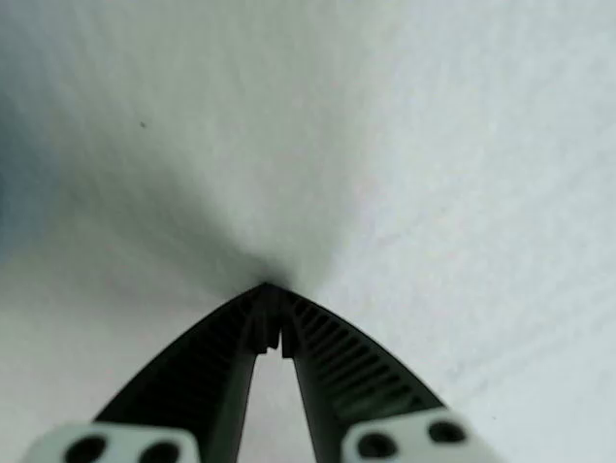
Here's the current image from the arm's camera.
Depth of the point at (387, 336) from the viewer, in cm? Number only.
16.1
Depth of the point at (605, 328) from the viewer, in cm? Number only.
16.6
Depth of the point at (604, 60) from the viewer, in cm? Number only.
11.4
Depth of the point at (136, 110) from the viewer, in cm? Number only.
11.2
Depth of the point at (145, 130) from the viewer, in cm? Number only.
11.5
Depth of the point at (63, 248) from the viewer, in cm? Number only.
13.2
